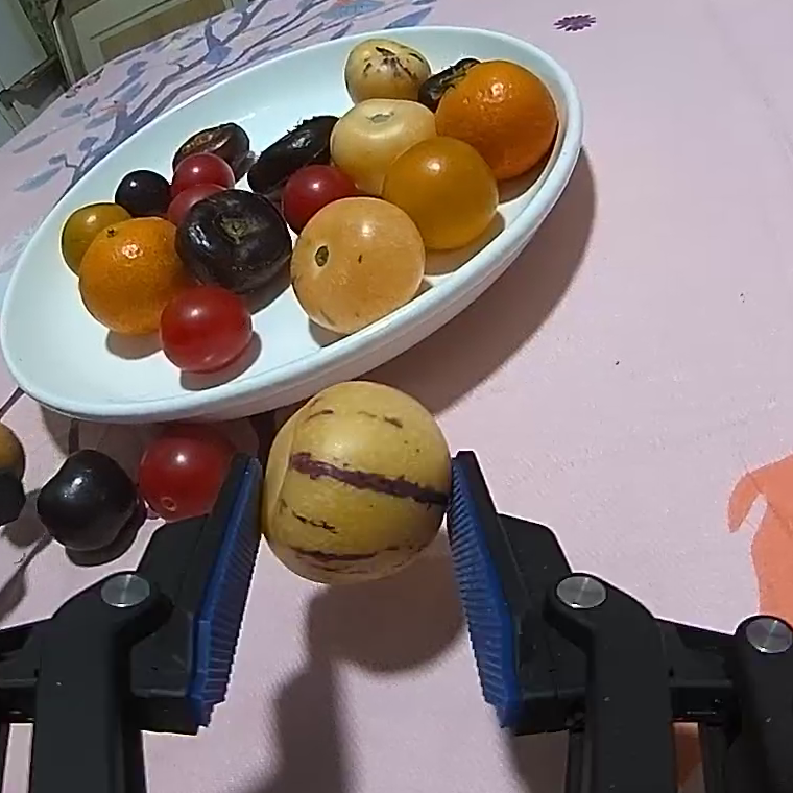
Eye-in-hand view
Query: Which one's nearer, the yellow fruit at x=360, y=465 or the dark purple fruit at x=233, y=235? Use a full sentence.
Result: Between the dark purple fruit at x=233, y=235 and the yellow fruit at x=360, y=465, the nearer to the camera turns out to be the yellow fruit.
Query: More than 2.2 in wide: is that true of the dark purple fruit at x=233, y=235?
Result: No.
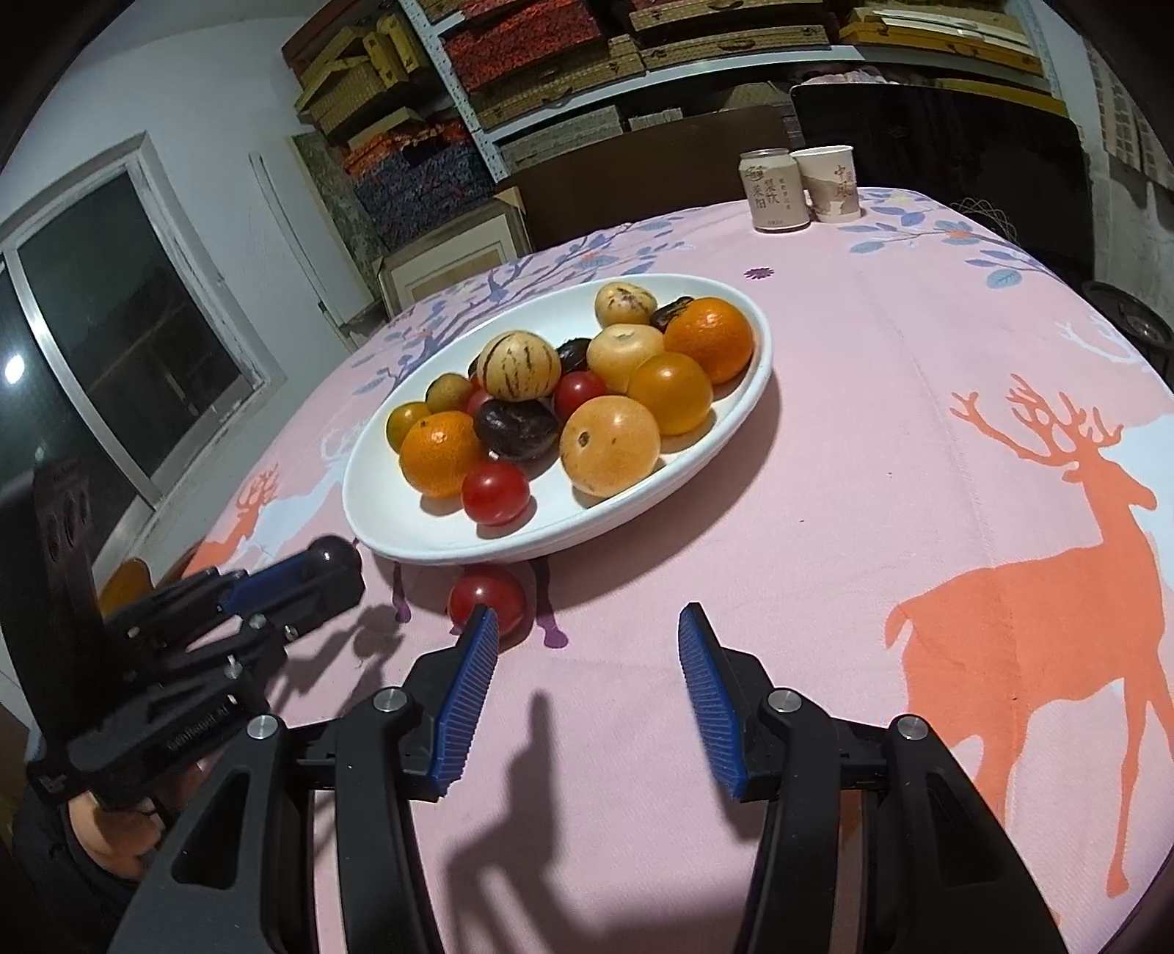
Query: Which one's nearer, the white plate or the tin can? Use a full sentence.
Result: Between the tin can and the white plate, the nearer to the camera turns out to be the white plate.
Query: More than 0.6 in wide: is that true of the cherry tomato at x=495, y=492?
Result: Yes.
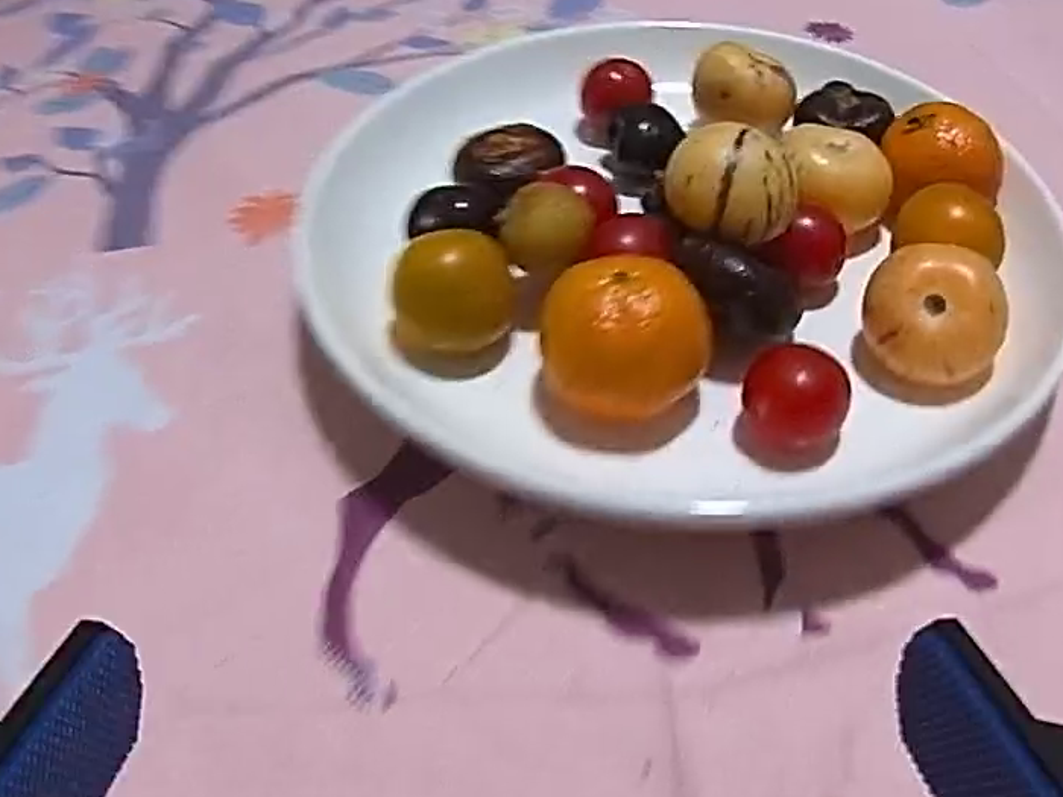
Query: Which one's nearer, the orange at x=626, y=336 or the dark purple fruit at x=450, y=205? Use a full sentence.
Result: Between the dark purple fruit at x=450, y=205 and the orange at x=626, y=336, the nearer to the camera turns out to be the orange.
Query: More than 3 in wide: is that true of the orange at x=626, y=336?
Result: No.
